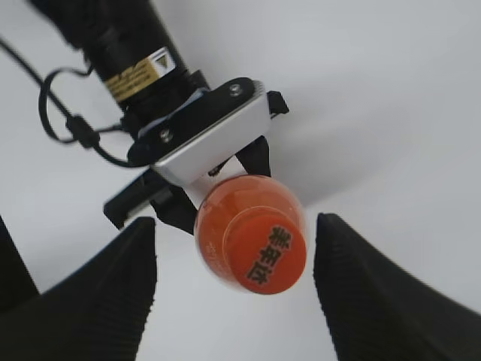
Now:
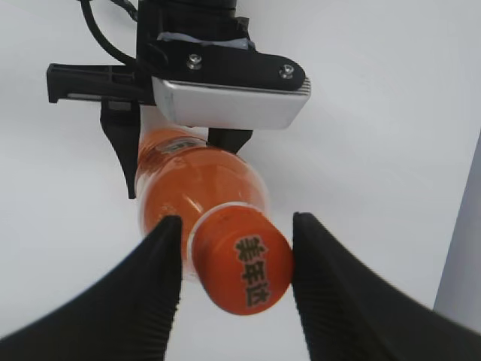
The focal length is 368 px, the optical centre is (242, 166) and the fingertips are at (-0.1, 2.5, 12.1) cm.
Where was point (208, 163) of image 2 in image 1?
[225, 195]
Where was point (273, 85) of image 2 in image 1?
[232, 106]
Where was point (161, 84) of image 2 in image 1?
[156, 167]
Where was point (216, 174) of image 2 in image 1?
[235, 200]
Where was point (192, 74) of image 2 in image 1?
[171, 144]
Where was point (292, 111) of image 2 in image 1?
[264, 111]
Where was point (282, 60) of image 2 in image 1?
[229, 84]
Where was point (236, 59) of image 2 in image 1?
[195, 109]
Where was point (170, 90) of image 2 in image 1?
[164, 166]
